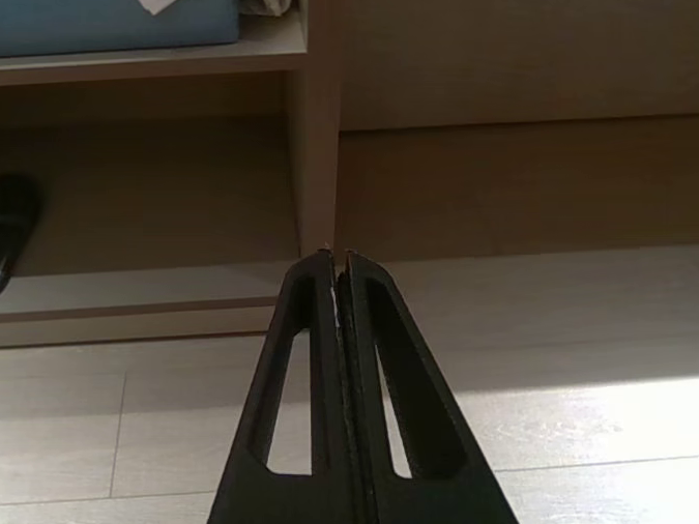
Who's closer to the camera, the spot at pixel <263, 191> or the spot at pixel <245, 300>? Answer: the spot at pixel <245, 300>
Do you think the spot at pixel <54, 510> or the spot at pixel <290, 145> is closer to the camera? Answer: the spot at pixel <54, 510>
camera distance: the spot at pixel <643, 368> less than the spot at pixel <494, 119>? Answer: yes
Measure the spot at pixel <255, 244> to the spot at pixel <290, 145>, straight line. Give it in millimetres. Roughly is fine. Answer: 196 mm
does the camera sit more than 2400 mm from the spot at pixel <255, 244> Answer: no
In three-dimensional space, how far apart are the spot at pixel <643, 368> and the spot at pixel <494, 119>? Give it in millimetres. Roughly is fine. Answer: 625 mm
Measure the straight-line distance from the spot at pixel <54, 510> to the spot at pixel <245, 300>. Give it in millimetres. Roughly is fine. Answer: 365 mm
